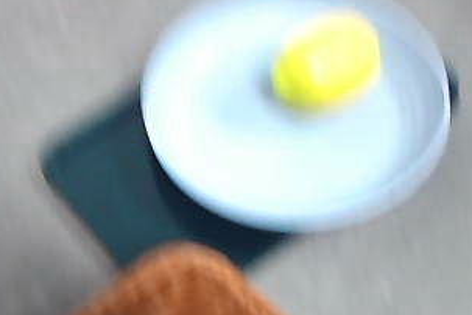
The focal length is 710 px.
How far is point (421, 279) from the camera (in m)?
0.438
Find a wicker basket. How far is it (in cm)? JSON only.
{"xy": [184, 292], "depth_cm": 39.3}
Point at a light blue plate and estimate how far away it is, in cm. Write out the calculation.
Pixel: (274, 167)
Endpoints: (142, 101), (447, 101)
Size in pixels = 447 − 142 = 305 px
Real size ≈ 20.8 cm
Distance from the camera = focal length × real size ÷ size in pixels = 710 × 20.8 ÷ 305 = 48.4 cm
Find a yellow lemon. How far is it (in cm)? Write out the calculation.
Pixel: (327, 63)
Endpoints: (276, 60), (379, 60)
Size in pixels = 379 − 276 = 103 px
Real size ≈ 7.0 cm
Distance from the camera = focal length × real size ÷ size in pixels = 710 × 7.0 ÷ 103 = 48.3 cm
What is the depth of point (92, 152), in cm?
51.2
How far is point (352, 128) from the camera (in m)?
0.500
